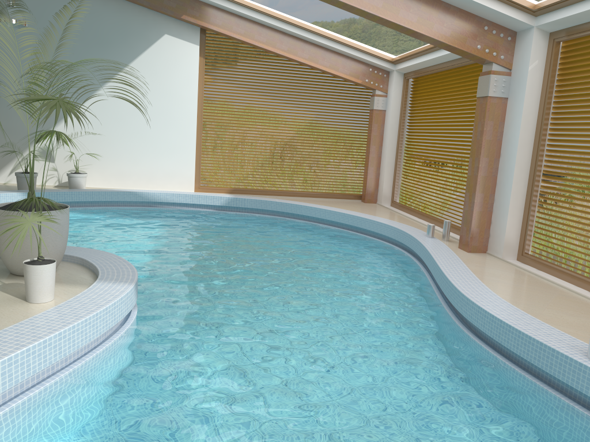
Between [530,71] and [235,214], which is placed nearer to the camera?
[530,71]

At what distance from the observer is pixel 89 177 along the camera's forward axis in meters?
11.3

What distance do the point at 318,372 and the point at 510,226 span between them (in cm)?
426

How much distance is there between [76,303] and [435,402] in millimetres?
2790

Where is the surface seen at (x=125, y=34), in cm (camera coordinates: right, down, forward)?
(-363, -400, 1095)

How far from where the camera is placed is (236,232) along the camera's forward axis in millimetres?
8893

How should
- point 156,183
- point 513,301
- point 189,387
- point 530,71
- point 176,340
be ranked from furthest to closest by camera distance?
point 156,183, point 530,71, point 513,301, point 176,340, point 189,387

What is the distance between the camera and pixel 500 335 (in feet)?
14.2

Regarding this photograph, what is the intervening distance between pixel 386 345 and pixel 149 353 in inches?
78.3

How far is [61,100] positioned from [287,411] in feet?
9.09

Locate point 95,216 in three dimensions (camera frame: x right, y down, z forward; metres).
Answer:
(-3.71, -0.09, 9.53)

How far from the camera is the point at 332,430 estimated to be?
3.12 meters

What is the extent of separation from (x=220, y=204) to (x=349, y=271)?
16.0 feet

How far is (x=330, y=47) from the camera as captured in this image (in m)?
11.2

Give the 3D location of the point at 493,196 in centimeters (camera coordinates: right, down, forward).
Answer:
(281, -35, 724)

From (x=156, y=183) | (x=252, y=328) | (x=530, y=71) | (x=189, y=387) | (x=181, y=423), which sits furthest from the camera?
(x=156, y=183)

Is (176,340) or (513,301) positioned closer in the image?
(176,340)

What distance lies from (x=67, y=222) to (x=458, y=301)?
12.9 feet

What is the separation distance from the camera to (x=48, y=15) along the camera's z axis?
34.9ft

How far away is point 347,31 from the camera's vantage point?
17502 millimetres

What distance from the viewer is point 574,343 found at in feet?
12.8

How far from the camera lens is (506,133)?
7.02 metres
